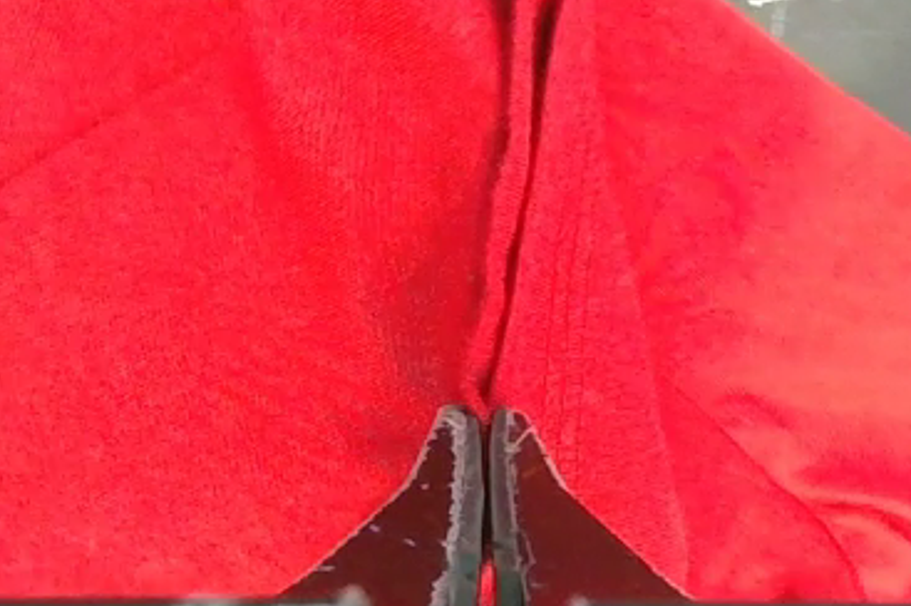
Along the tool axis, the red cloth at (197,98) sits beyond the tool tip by 3.8 centimetres.
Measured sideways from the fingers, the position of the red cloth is 4.4 centimetres to the left.
